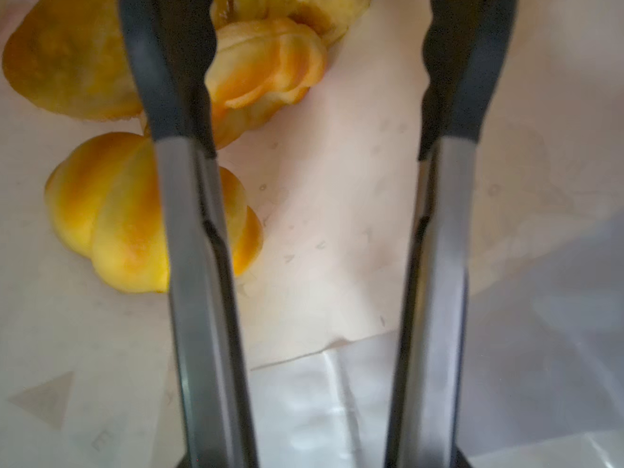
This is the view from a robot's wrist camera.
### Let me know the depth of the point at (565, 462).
160 millimetres

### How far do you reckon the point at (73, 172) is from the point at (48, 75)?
58 millimetres

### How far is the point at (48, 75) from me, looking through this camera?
173 millimetres

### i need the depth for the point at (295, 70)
180 millimetres

